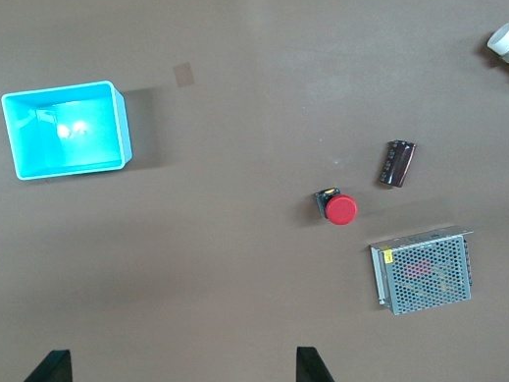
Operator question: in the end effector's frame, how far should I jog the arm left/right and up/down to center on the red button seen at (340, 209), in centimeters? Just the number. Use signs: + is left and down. -17, -4
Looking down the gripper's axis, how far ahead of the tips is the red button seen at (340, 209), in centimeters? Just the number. 32
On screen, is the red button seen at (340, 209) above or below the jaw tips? above
